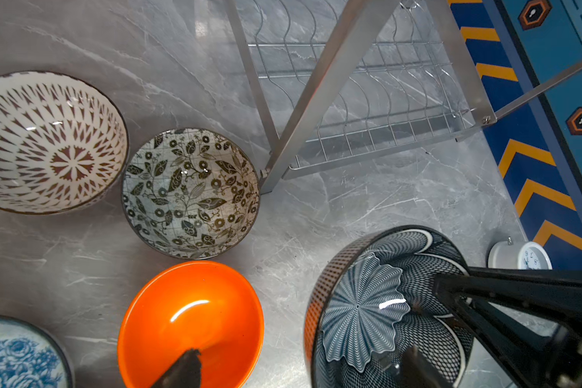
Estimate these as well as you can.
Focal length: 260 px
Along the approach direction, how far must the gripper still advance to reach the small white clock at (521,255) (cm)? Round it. 26
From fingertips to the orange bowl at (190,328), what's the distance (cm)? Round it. 19
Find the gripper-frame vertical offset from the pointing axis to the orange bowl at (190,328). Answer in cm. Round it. 11 down
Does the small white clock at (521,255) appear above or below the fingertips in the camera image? above
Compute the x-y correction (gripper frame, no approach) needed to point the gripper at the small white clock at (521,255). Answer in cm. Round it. 33 to the right and 14 down
